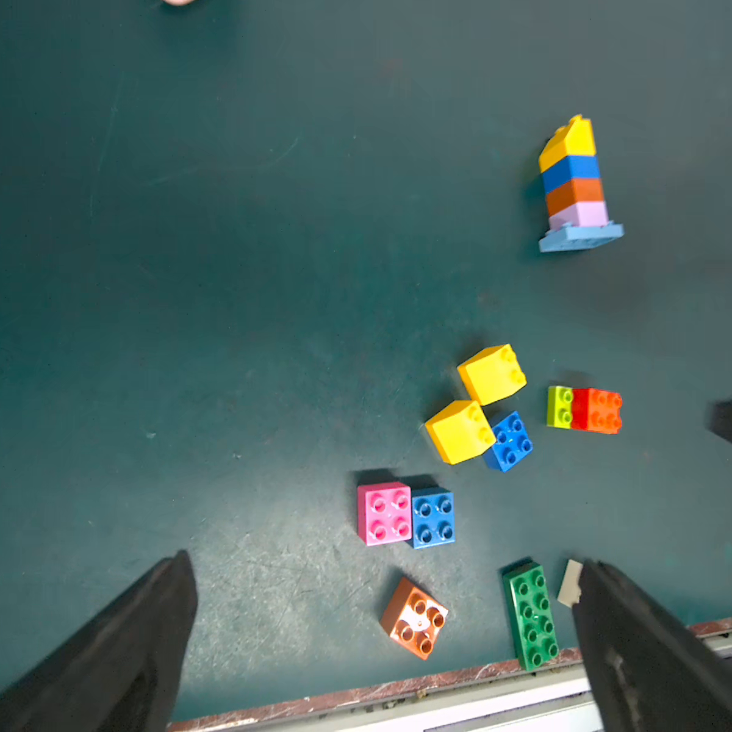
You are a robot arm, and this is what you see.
- Before the grasp: does the pink brick located at <382, 501> fit within a 0.58 in grip aperture?
1. Yes
2. No
- 2
- Guess how far the green brick located at <524, 583> is from the lens.
1. 24.7 in
2. 2.7 in
3. 5.7 in
4. 11.8 in
- 4
- Camera distance of the blue brick located at <431, 499>?
1. 4.9 in
2. 10.7 in
3. 50.8 in
4. 23.3 in
- 2
